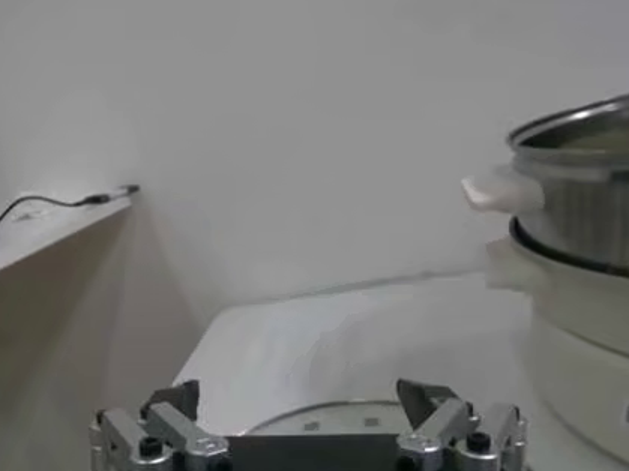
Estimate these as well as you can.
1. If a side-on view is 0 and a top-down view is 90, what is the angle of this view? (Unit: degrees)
14 degrees
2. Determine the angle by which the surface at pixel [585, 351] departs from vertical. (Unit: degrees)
10 degrees
